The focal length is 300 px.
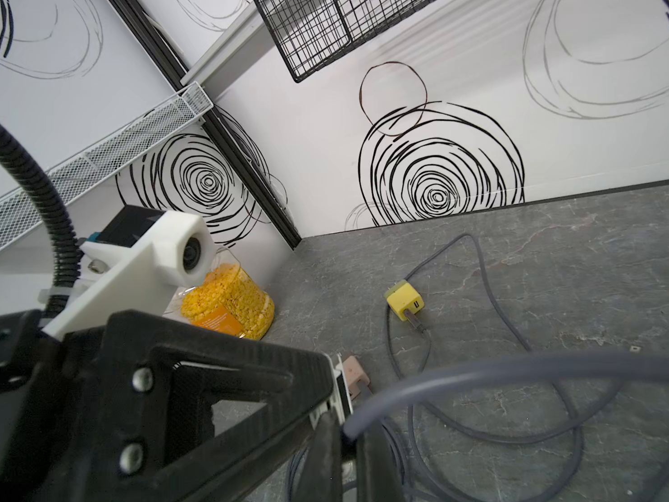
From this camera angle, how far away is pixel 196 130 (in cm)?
71.6

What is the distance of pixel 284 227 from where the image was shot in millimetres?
851

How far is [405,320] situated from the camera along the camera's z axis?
428 millimetres

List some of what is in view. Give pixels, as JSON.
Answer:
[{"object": "cable", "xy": [532, 361]}]

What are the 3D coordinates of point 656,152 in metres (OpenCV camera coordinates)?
(0.422, -0.121, 0.377)

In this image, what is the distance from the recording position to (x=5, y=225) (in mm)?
446

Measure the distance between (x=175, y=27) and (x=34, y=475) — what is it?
767 millimetres

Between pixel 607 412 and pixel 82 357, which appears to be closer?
pixel 82 357

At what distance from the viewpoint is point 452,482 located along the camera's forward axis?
26.3 cm

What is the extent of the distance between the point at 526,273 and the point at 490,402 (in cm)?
16.7

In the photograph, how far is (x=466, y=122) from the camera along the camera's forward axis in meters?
0.479

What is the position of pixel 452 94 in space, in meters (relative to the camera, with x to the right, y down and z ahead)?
(0.186, -0.227, 0.465)

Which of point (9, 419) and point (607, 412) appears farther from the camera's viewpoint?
point (607, 412)

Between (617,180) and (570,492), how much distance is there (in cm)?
39.8

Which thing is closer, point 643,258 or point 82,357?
point 82,357

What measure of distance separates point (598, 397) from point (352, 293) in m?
0.355

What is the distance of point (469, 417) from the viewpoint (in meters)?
0.293

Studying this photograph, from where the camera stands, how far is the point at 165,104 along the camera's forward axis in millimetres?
611
